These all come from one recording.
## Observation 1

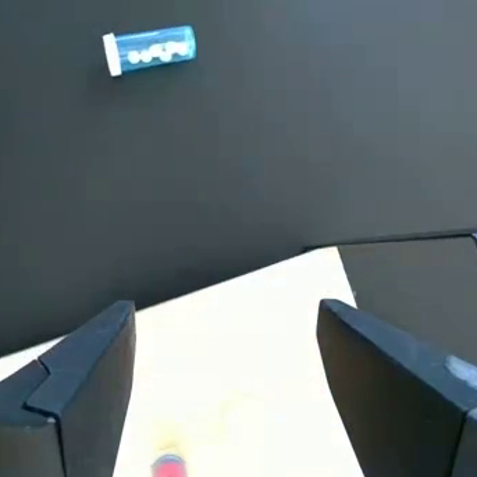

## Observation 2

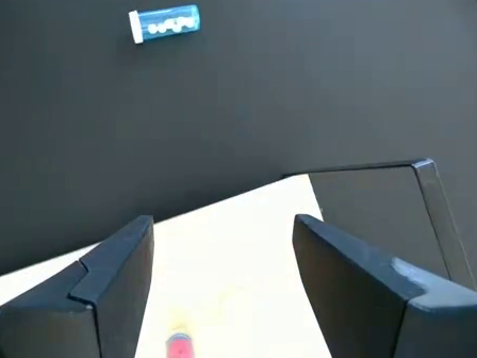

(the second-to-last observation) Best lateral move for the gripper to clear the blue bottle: right.
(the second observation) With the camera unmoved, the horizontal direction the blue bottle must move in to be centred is right.
